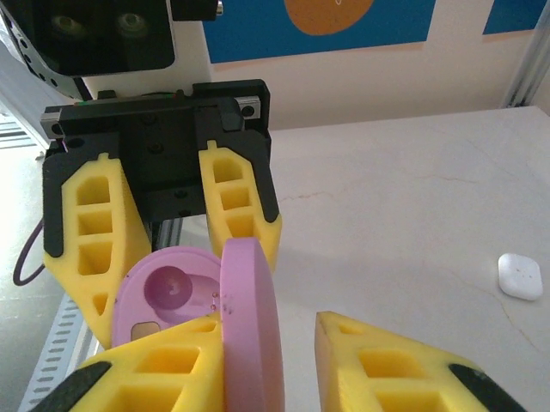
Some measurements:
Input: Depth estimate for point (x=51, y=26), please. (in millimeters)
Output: 94 millimeters
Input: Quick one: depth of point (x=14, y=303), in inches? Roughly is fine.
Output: 18 inches
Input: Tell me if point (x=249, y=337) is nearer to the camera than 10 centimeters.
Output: yep
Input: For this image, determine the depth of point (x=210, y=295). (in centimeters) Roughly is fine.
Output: 11 centimeters
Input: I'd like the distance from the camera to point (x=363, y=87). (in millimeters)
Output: 699 millimeters
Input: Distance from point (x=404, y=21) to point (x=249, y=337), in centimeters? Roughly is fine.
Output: 69 centimeters
